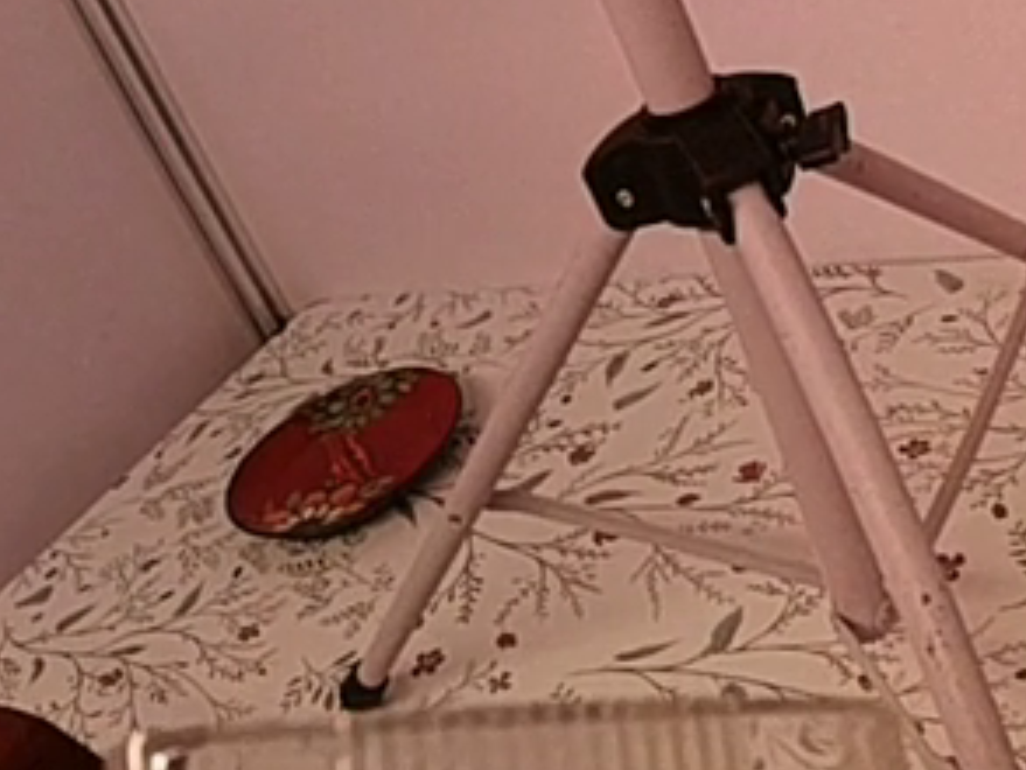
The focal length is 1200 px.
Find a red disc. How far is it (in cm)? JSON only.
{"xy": [355, 446], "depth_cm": 73.2}
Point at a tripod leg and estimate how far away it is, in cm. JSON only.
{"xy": [579, 288], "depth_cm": 34.0}
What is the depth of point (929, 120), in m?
0.580
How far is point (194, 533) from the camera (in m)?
0.744
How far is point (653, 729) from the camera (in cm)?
6.4
